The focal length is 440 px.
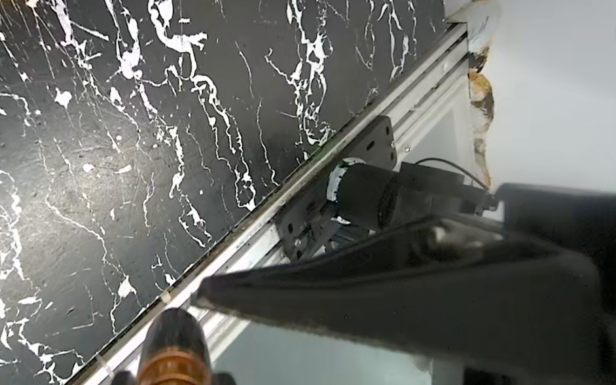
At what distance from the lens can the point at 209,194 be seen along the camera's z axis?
38.4cm

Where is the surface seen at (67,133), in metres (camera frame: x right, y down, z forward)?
(-0.165, -0.037, 0.271)

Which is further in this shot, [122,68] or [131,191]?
[131,191]

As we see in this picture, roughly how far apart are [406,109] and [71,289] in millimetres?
444

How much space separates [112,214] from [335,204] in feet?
0.829

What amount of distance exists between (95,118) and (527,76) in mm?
575

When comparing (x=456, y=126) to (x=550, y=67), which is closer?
(x=550, y=67)

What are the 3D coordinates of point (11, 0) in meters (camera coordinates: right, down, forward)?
(-0.179, -0.109, 0.223)

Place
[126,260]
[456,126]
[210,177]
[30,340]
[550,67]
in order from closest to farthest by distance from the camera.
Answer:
[30,340] → [126,260] → [210,177] → [550,67] → [456,126]

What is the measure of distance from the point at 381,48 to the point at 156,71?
29.9 cm

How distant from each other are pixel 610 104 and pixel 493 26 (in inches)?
5.94

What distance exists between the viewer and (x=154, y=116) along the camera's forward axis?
0.322m

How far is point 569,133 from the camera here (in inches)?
26.72

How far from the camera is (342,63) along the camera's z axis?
484mm

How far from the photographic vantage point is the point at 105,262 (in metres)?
0.318

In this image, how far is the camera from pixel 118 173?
12.17 inches

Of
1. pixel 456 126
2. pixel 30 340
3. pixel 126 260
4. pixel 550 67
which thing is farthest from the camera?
pixel 456 126

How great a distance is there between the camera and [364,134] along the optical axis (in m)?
0.530

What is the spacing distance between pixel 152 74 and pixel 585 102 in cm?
55.2

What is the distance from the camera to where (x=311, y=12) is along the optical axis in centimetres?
43.0

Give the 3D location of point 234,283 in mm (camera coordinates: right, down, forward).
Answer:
(-21, 23, 119)

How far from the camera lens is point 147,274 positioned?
1.154 feet
